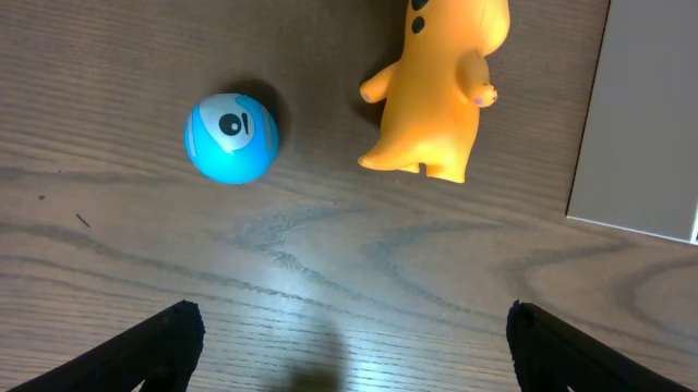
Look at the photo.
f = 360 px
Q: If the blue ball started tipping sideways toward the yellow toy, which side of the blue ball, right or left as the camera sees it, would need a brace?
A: right
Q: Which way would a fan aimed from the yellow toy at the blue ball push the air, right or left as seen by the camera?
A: left
